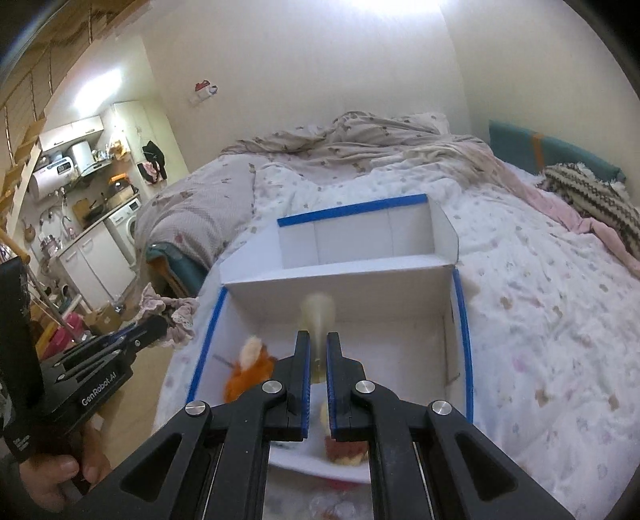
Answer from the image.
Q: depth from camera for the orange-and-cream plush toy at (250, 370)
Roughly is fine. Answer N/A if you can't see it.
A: About 30 cm.
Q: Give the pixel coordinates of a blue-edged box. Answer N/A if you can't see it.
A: (462, 320)
